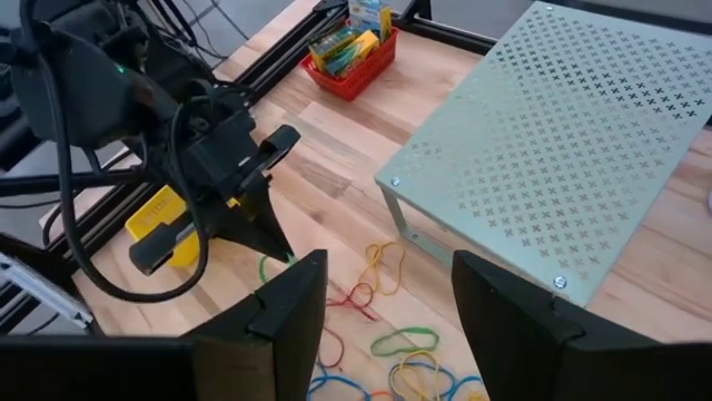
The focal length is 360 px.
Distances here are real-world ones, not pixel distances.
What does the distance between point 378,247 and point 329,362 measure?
0.506ft

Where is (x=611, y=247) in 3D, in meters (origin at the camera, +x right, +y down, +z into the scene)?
(0.202, 0.036, 0.283)

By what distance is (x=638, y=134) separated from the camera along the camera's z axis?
0.325 metres

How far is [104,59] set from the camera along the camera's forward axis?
21.8 cm

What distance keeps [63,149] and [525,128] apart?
0.377 metres

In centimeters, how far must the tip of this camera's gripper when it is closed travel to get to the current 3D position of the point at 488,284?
3.4

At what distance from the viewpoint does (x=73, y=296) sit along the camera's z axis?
22.46 inches

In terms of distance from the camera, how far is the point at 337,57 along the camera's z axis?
1.922ft

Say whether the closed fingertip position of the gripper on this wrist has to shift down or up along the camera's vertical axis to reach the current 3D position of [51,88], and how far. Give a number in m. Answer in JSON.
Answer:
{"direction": "up", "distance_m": 0.087}

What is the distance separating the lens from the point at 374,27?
60.4 cm

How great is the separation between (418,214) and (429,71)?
0.922 ft

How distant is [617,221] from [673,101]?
140 millimetres

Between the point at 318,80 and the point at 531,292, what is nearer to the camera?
the point at 531,292

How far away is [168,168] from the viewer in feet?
0.942

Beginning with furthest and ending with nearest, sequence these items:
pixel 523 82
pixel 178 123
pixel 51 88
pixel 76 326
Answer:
1. pixel 76 326
2. pixel 523 82
3. pixel 178 123
4. pixel 51 88

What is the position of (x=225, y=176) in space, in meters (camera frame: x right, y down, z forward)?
(-0.100, -0.020, 0.274)

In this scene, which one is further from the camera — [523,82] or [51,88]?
[523,82]

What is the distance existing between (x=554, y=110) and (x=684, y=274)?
22.7cm

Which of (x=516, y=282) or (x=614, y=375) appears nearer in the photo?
(x=614, y=375)

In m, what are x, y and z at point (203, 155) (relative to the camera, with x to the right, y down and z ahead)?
(-0.111, -0.034, 0.261)

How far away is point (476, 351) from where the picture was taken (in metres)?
0.089

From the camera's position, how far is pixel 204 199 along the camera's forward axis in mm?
287

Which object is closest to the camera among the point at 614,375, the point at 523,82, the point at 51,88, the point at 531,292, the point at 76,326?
the point at 614,375

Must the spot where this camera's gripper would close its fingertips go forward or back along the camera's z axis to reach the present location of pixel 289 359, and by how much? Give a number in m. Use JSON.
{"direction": "back", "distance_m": 0.040}

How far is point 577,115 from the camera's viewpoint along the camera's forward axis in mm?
351

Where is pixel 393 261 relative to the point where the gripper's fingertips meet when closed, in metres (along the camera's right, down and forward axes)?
(0.038, 0.057, 0.361)

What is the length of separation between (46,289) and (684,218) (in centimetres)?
83.8
